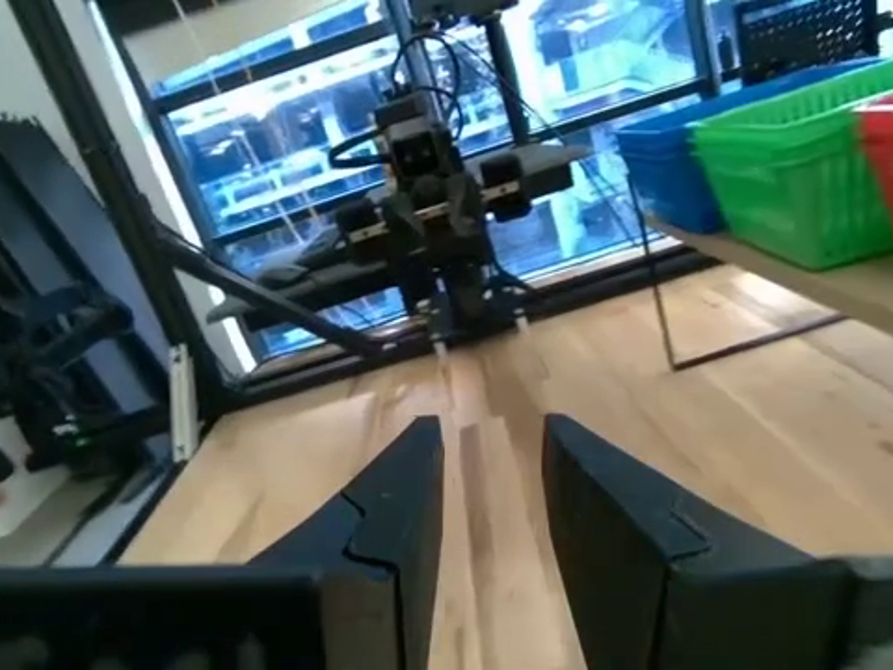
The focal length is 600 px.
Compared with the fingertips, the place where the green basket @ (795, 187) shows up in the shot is higher.
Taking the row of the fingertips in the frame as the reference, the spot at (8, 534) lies below it.
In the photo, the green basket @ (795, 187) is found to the right of the gripper.
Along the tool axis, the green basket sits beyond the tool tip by 0.17 m.
